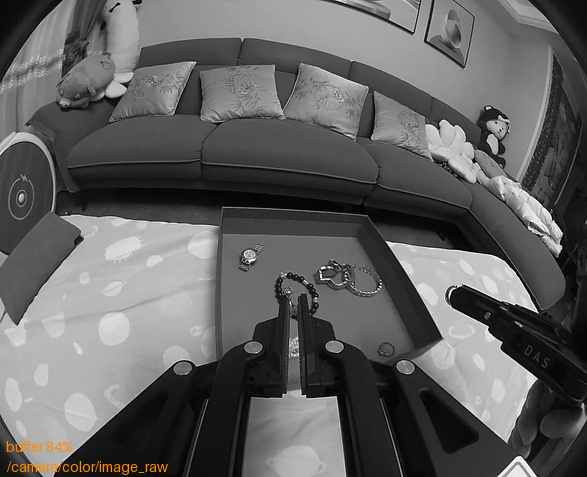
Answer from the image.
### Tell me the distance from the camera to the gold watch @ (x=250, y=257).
0.293 metres.

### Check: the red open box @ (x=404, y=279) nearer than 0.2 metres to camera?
No.

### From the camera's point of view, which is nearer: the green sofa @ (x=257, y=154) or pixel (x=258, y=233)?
Pixel (x=258, y=233).

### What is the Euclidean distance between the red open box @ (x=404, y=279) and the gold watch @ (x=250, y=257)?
0.207 metres.

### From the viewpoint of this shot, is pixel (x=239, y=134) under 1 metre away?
Yes.

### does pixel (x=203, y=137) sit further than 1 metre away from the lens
No.

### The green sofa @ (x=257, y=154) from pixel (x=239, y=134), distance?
0.136 metres.

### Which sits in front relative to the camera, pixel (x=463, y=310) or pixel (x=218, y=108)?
Pixel (x=463, y=310).

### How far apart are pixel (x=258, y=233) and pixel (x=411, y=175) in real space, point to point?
0.858 metres.

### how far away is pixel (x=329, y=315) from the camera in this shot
0.267 metres.

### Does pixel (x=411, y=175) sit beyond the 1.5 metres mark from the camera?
No.

